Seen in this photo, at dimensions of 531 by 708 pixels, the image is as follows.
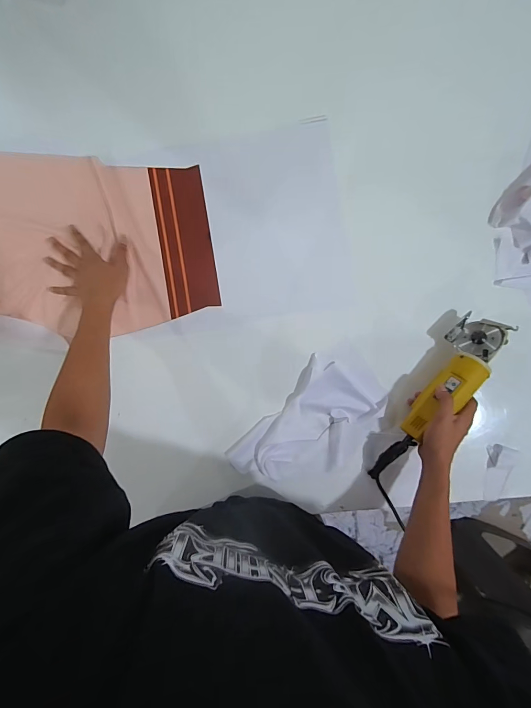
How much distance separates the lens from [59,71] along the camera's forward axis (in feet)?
2.293

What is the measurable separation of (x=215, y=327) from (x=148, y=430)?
240 millimetres

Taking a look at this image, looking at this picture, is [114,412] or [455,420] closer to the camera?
[455,420]

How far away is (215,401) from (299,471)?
8.12 inches

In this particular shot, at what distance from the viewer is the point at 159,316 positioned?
0.630 m

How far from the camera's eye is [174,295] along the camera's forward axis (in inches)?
25.06

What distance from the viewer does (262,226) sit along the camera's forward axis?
0.638 m

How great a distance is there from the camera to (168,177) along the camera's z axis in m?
0.637

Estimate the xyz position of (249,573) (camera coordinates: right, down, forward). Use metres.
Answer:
(-0.013, 0.180, 0.272)

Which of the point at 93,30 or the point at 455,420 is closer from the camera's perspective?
the point at 455,420

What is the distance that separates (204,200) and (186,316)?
8.86 inches

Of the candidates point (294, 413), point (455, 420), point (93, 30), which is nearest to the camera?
point (455, 420)

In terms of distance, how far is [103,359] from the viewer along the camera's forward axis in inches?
19.56

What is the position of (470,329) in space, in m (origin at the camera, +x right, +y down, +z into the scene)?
(0.358, -0.043, 0.580)

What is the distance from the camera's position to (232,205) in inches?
24.99

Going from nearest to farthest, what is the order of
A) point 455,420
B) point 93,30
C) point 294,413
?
point 455,420 < point 294,413 < point 93,30

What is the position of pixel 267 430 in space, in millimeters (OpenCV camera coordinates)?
(3, 144, 622)

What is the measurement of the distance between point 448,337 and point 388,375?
123mm

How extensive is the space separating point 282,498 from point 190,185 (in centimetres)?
62.1

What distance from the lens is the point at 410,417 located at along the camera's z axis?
1.914 feet

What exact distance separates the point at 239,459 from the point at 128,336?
309 millimetres

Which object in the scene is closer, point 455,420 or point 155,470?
point 455,420

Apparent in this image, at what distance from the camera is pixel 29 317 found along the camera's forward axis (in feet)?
2.084
